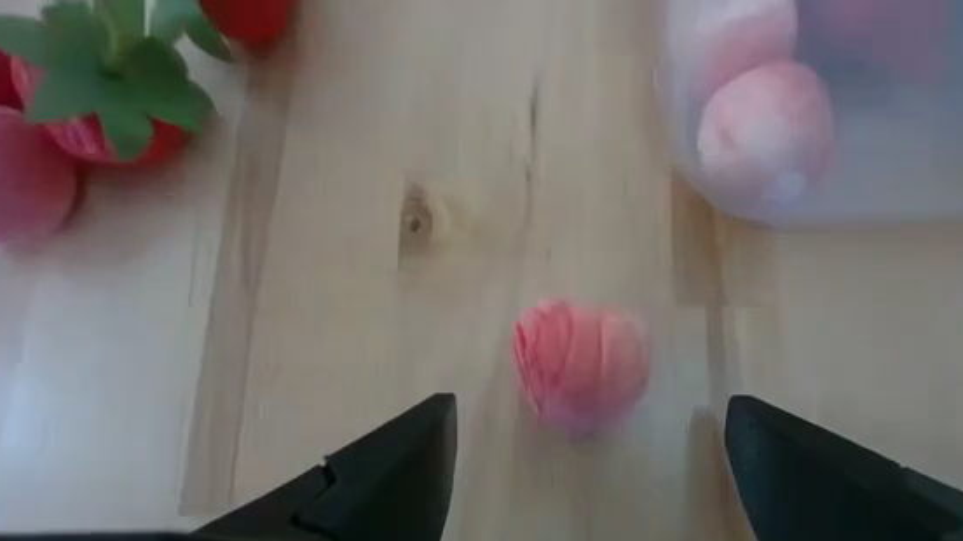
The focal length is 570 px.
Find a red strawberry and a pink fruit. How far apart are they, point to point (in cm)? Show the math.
Red strawberry: at (77, 131), depth: about 12.0 cm
Pink fruit: at (764, 140), depth: about 11.0 cm
Difference in the image plane: about 14.4 cm
Depth difference = 12.0 - 11.0 = 1.0 cm
Distance = sqrt(difference in the image plane^2 + depth difference^2) = sqrt(14.4^2 + 1.0^2) = 14.4 cm
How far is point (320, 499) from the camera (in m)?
0.07
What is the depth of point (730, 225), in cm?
13.2
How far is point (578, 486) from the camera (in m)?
0.12
